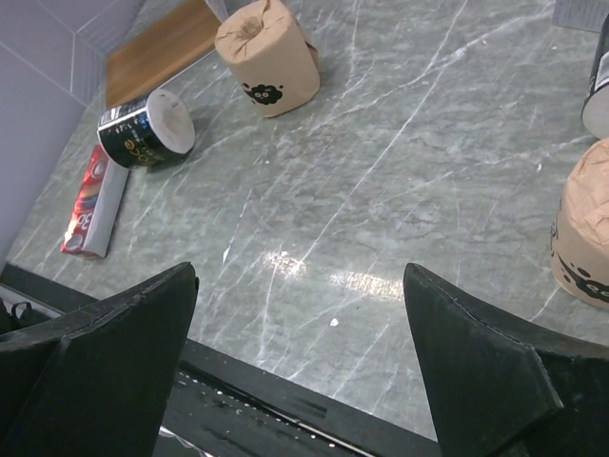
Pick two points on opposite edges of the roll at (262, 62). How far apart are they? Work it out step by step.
Real size ≈ 10.5 cm
Opposite edges: (237, 80), (305, 33)
Size in pixels = √((305 - 237)² + (80 - 33)²) = 83 px
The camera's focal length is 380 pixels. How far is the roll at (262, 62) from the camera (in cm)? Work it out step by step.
Depth = focal length · real size / size in pixels = 380 · 10.5 / 83 = 48.1 cm
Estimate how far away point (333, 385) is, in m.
0.377
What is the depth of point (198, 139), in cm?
60.2
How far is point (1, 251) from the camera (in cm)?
72.2
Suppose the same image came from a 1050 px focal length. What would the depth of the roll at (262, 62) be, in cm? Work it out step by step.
Depth = focal length · real size / size in pixels = 1050 · 10.5 / 83 = 132.8 cm
